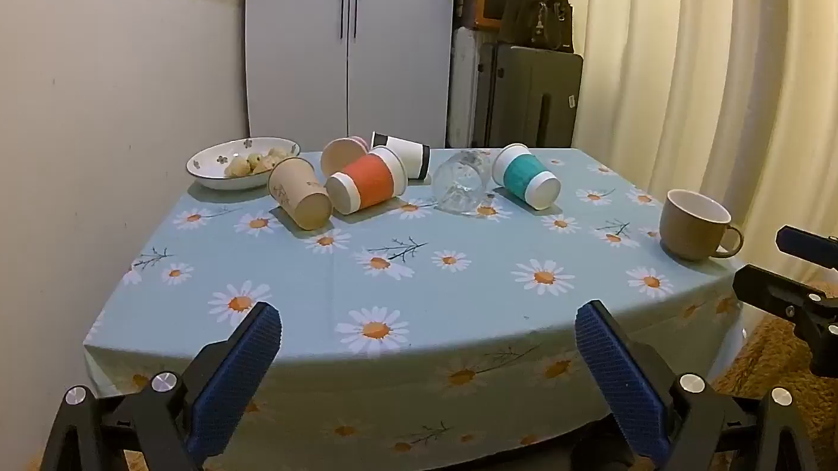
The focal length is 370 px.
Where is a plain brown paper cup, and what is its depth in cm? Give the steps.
Location: (299, 193)
Endpoints: (283, 210), (318, 181)
Size in the image = √((318 − 283)² + (210 − 181)²) = 45 px
Actual size ≈ 5.6 cm
Depth = focal length × actual size ÷ size in the image = 370 × 5.6 ÷ 45 = 46.0 cm
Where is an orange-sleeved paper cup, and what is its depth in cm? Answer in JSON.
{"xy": [367, 183], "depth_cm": 46.6}
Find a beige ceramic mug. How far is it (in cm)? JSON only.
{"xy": [695, 225], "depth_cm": 37.2}
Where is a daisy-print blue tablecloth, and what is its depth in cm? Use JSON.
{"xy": [429, 281], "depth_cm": 36.5}
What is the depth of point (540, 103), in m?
1.41
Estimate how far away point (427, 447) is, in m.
0.35
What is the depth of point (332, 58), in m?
1.63
